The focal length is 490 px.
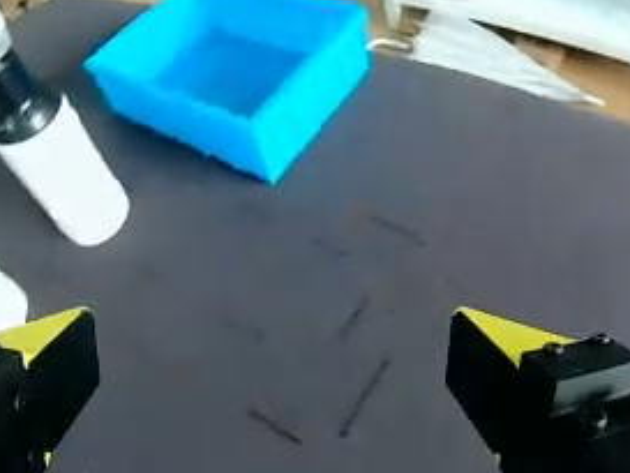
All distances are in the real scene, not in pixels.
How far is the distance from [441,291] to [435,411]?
82 mm

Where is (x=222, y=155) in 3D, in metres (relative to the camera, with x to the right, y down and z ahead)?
(-0.078, -0.067, 0.402)

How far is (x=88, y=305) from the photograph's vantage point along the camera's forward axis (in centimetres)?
35.3

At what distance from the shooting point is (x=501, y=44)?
4.474 feet

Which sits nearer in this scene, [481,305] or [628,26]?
[481,305]

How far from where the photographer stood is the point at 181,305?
13.63 inches

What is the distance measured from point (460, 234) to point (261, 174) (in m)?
0.16

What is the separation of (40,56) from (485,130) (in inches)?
23.90

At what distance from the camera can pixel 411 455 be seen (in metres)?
0.27

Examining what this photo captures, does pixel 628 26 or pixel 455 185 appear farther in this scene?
pixel 628 26

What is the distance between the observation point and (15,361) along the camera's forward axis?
7.7cm

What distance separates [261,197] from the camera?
1.275ft

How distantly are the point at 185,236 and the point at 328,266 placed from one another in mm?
118

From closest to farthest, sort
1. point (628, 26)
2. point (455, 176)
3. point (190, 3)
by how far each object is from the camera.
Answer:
point (455, 176) < point (190, 3) < point (628, 26)

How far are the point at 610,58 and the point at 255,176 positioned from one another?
1495 millimetres

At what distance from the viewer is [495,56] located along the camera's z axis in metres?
1.34

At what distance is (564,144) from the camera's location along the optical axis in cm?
36.4

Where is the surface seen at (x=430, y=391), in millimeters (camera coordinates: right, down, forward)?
(71, 97, 287)

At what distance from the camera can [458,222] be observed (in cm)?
34.6

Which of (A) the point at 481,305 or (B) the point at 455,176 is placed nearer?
(A) the point at 481,305

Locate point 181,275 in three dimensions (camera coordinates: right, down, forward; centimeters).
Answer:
(-10.0, 3.2, 36.1)

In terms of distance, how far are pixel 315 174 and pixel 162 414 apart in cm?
21.7

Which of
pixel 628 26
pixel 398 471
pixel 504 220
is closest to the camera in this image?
pixel 398 471
